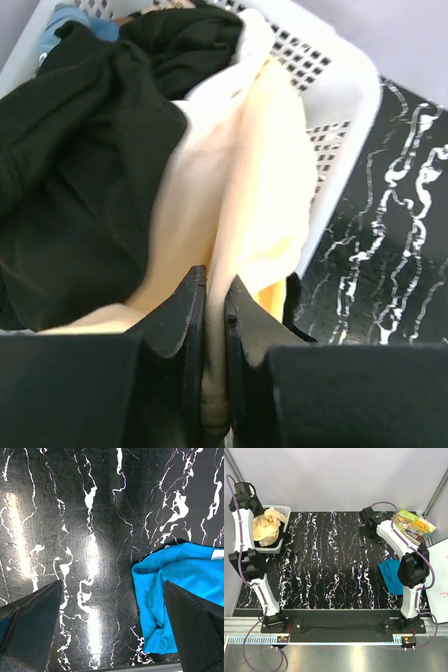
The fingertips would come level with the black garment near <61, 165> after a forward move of 6.3 centimeters.
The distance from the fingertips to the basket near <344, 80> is 24.2 centimeters.
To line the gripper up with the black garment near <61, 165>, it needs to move 8.1 centimeters left.
